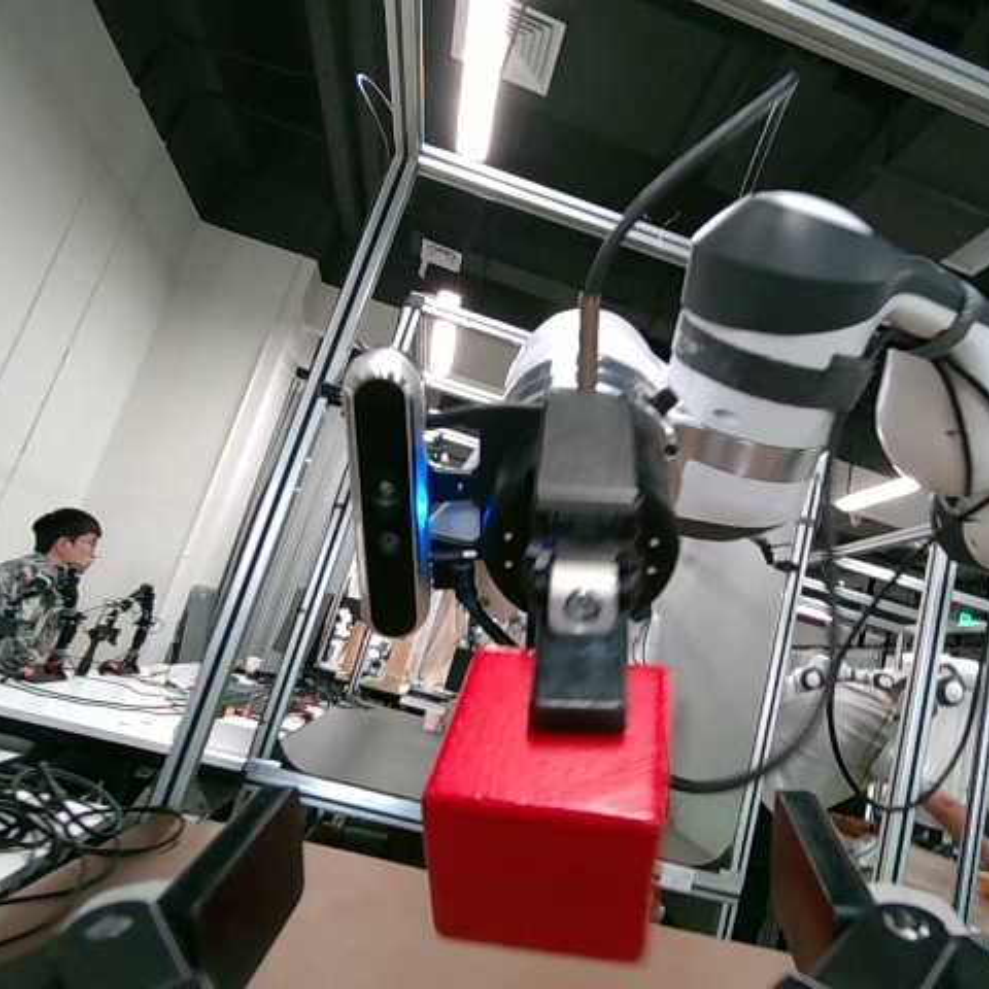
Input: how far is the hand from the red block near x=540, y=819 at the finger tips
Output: About 0.016 m straight-line.
